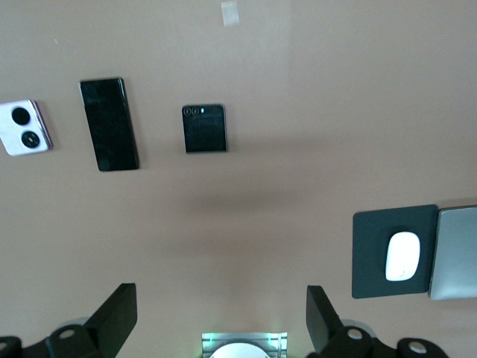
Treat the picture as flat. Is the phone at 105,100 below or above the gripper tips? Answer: above
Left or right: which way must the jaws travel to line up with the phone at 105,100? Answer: left
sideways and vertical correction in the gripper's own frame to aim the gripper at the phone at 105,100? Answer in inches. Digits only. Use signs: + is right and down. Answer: (-8.5, -6.7)
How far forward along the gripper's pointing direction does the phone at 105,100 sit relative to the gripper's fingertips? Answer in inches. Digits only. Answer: 13.0
